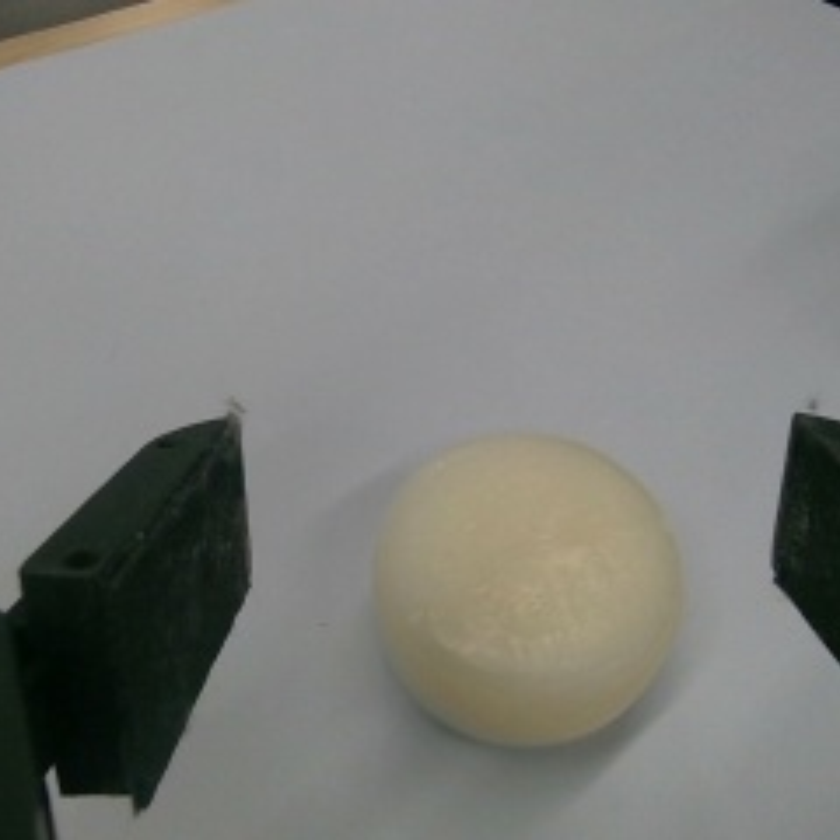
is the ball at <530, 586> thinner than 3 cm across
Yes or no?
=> No
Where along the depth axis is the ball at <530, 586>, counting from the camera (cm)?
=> 15.2 cm
